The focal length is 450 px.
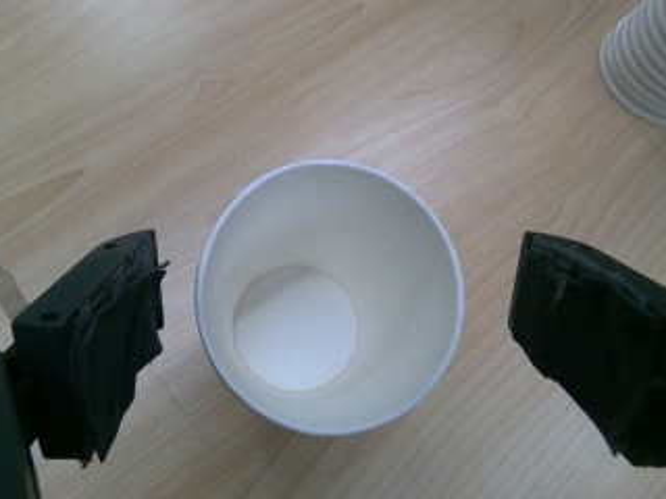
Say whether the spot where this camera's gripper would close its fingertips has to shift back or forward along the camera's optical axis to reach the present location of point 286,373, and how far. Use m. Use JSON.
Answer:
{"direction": "forward", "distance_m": 0.073}

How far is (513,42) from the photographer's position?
0.268m

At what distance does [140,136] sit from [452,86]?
164 mm

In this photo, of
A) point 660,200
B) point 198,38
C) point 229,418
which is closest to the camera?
point 229,418

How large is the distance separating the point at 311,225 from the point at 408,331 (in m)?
0.049

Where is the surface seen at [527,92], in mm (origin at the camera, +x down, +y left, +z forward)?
(-86, -106, 258)

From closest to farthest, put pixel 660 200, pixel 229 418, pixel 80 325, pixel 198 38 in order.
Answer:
pixel 80 325 < pixel 229 418 < pixel 198 38 < pixel 660 200

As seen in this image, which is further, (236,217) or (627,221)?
(627,221)

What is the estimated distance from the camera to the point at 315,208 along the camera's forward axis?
148 millimetres

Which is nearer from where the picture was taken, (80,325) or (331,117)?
(80,325)

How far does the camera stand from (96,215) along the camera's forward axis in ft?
0.624

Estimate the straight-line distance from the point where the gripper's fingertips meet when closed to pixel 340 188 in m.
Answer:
0.032

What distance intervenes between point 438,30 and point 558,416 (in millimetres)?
208

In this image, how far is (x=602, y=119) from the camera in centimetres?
26.2

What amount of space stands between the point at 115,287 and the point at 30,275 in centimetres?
13.7

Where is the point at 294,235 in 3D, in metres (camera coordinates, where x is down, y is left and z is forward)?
(-0.005, 0.015, 0.167)

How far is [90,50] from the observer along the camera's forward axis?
0.214 metres

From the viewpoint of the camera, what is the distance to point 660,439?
70mm

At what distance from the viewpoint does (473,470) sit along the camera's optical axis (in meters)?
0.190

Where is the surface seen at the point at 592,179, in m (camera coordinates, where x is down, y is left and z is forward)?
(-0.036, -0.134, 0.248)

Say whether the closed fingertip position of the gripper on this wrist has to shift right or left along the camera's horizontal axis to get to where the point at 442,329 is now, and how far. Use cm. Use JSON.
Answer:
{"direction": "right", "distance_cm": 3.0}

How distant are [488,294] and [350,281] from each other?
70mm

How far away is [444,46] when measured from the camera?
0.257 m

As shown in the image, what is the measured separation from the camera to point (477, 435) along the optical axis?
0.639ft

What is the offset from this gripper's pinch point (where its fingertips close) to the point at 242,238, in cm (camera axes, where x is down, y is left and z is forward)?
(-0.6, 2.8, 2.8)

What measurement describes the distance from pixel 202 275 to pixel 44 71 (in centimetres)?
17.7

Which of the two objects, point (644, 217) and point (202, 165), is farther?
point (644, 217)
